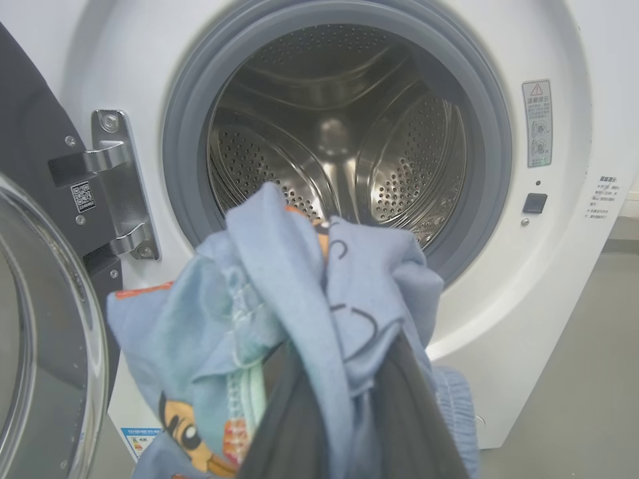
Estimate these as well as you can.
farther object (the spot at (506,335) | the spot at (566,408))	The spot at (566,408)
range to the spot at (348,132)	0.597 m
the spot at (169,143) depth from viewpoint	0.294 m
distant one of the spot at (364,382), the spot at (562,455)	The spot at (562,455)
